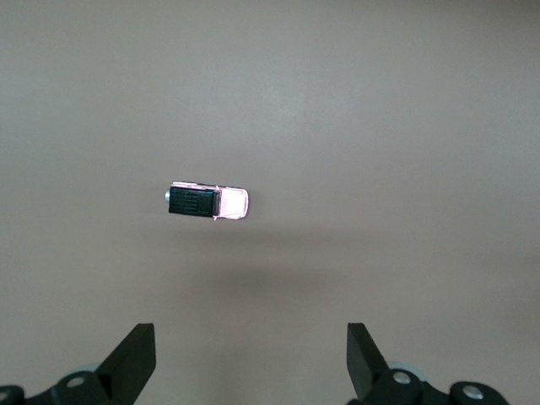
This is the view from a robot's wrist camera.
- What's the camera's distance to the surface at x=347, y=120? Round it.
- ~0.57 m
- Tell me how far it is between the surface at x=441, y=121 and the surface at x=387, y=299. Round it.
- ~0.34 m
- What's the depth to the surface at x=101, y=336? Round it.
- ~0.62 m
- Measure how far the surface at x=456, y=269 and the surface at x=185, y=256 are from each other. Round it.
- ~0.51 m
